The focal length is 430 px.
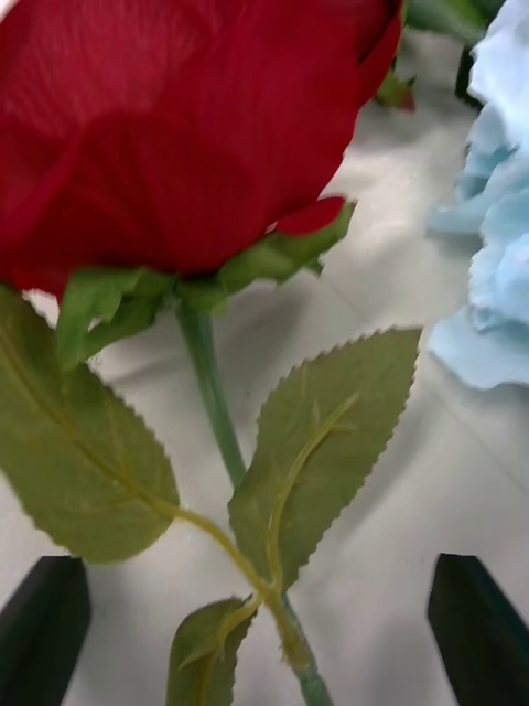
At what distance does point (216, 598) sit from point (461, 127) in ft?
0.623

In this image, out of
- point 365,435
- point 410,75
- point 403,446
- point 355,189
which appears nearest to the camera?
point 365,435

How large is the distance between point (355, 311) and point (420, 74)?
116 millimetres

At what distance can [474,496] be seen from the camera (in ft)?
0.414

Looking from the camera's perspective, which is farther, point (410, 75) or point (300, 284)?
point (410, 75)

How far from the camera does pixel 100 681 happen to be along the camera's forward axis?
0.103m

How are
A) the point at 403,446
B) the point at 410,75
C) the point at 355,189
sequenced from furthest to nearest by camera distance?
1. the point at 410,75
2. the point at 355,189
3. the point at 403,446

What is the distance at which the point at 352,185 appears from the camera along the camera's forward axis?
15.7 centimetres

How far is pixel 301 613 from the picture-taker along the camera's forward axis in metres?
0.112

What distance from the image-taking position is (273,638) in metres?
0.110

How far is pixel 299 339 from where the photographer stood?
0.136m

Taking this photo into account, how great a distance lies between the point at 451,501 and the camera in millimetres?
125

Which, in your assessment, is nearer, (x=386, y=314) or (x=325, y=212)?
(x=325, y=212)

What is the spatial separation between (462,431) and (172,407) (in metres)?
0.088

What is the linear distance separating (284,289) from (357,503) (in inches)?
2.71

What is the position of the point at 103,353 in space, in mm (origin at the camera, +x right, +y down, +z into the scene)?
(-47, 0, 128)

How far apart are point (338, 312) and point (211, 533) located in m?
0.077

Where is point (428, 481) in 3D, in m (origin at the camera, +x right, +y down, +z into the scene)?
(0.049, 0.038, 0.126)

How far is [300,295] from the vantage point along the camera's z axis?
141mm

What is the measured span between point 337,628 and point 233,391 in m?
0.069

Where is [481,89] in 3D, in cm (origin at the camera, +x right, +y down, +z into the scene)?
(5.9, -7.2, 11.6)

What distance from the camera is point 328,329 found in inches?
5.44
